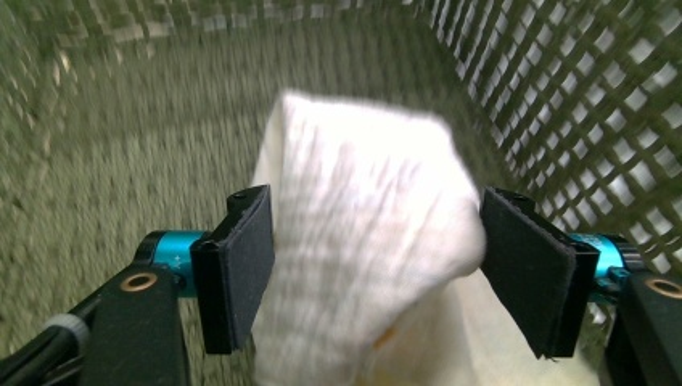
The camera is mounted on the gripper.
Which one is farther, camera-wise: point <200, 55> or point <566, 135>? point <200, 55>
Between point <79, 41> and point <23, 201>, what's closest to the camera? point <23, 201>
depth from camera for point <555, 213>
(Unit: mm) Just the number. 184
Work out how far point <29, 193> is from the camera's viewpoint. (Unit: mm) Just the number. 175
